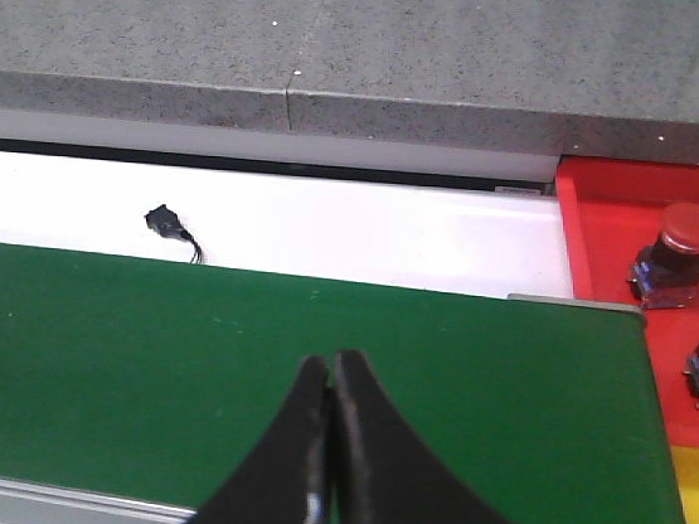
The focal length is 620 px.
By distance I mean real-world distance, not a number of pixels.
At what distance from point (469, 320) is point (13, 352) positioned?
10.26 inches

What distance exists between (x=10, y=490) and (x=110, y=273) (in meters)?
0.133

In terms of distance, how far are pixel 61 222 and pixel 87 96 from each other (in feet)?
0.356

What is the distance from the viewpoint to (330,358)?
1.141 feet

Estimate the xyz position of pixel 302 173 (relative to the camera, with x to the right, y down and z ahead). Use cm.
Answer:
(-4.3, -8.2, 56.4)

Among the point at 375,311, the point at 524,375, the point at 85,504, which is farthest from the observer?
the point at 375,311

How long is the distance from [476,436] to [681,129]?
0.962ft

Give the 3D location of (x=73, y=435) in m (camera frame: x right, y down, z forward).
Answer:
(-0.141, 0.088, 0.319)

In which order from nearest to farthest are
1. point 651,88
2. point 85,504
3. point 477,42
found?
point 85,504, point 651,88, point 477,42

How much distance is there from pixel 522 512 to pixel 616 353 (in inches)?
4.32

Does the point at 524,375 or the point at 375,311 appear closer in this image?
the point at 524,375

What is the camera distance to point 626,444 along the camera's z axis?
1.049ft

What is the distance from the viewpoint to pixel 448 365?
346 millimetres

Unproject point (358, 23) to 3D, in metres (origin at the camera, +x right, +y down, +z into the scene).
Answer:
(0.008, -0.216, 0.555)

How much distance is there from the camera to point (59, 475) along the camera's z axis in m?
0.305

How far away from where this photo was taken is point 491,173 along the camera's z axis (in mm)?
539

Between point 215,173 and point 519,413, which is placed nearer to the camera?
point 519,413

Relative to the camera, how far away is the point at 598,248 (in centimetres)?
50.0

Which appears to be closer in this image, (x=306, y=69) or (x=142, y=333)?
(x=142, y=333)

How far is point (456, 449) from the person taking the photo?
0.316 metres

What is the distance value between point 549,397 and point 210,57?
376 mm

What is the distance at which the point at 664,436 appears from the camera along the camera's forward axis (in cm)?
32.5

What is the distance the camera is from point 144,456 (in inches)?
12.28
